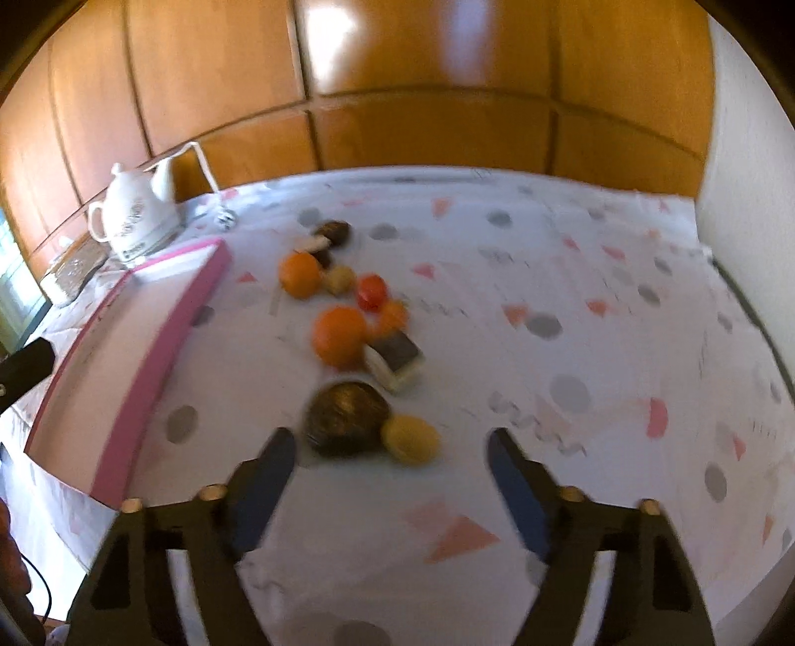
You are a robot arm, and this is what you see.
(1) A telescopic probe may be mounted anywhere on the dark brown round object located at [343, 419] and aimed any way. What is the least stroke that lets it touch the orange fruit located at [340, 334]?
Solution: ~0.027m
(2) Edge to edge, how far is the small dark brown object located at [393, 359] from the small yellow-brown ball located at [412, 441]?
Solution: ~0.024m
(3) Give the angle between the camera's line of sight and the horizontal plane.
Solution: ~43°
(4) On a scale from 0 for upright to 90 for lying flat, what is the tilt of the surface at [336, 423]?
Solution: ~76°
